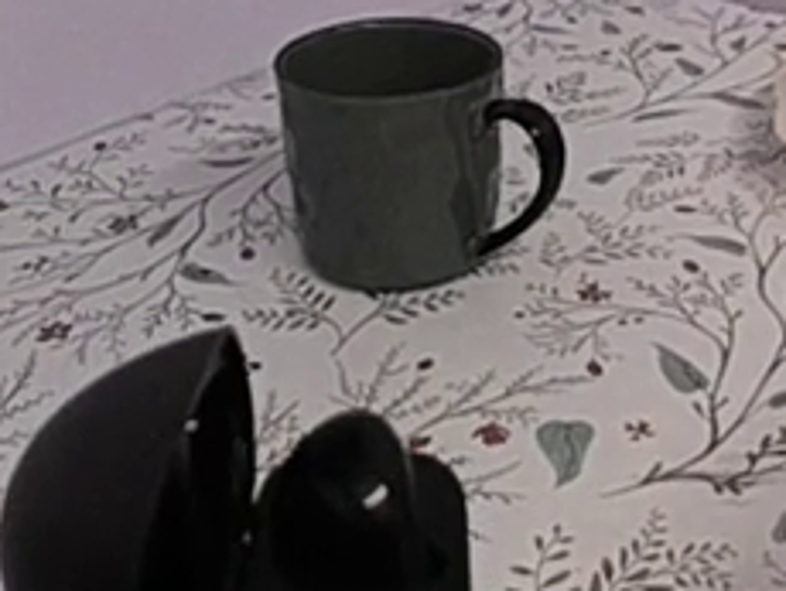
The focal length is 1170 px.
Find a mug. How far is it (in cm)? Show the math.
Pixel: (404, 138)
Edge pixels: (288, 170), (558, 127)
Size in the image = √((558 - 288)² + (170 - 127)²) = 273 px
Physical size ≈ 10.7 cm
Distance from the camera = focal length · physical size / size in the image = 1170 · 10.7 / 273 = 45.9 cm
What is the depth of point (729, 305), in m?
0.437
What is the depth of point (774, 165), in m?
0.540
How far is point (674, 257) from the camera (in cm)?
47.1
